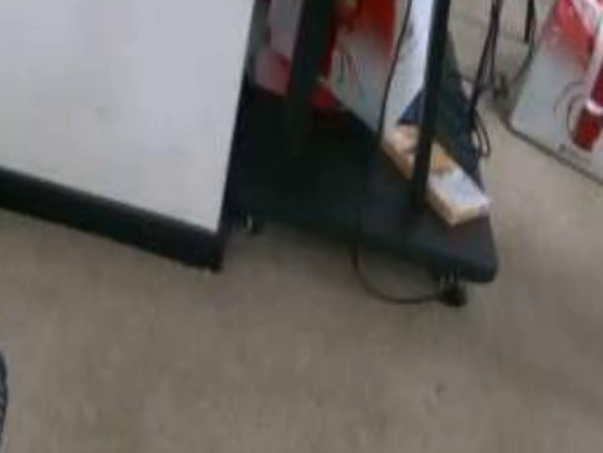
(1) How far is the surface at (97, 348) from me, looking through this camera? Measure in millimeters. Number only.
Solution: 917
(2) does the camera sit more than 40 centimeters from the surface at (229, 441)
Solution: yes
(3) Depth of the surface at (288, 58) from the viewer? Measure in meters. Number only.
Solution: 1.214
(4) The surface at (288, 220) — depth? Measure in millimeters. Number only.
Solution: 1106
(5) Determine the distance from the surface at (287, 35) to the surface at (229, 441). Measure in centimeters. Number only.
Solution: 51.1
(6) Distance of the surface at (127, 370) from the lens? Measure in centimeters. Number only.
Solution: 90.7
